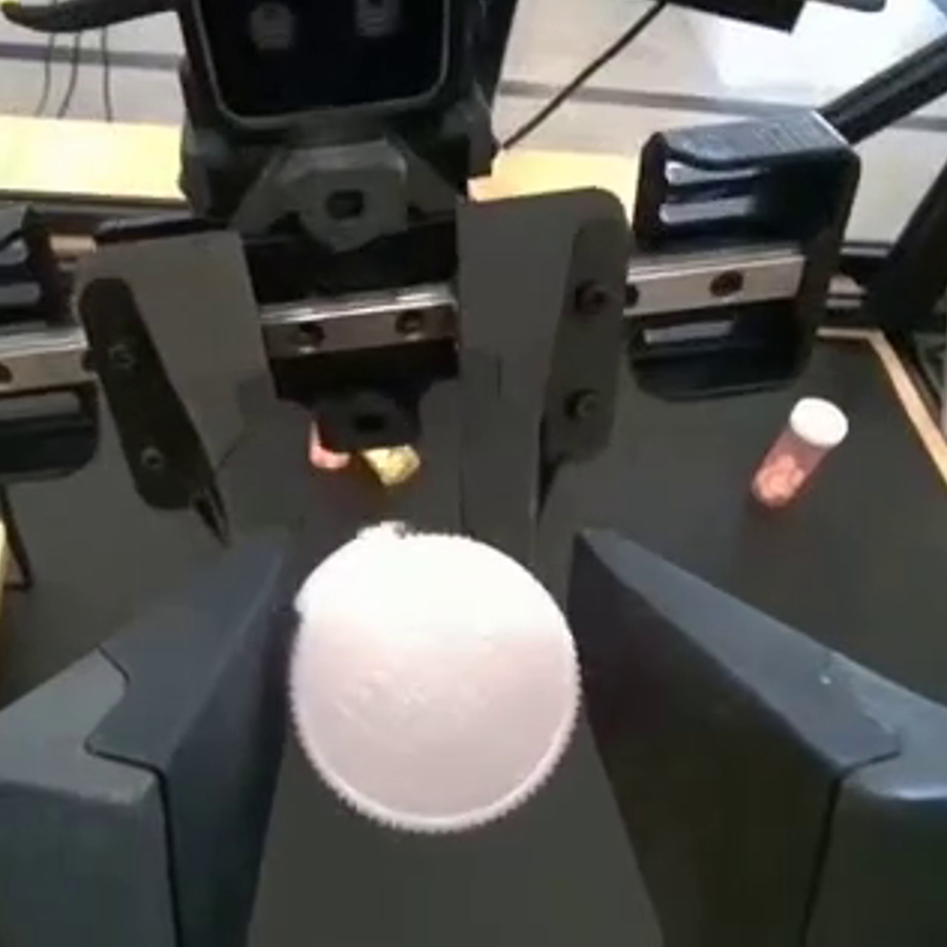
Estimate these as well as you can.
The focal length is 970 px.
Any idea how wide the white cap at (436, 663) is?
1.0 inches

